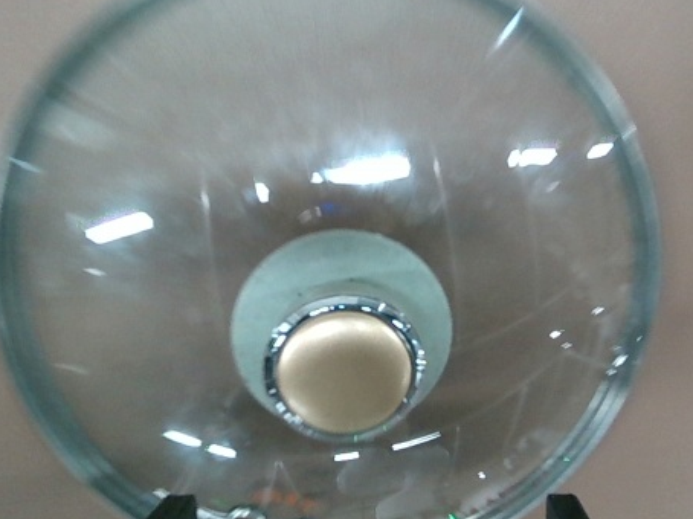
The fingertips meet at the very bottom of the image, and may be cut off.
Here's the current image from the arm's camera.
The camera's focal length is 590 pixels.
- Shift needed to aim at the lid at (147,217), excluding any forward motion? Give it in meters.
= 0.082 left, 0.082 up
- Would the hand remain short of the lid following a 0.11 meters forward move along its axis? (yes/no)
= no
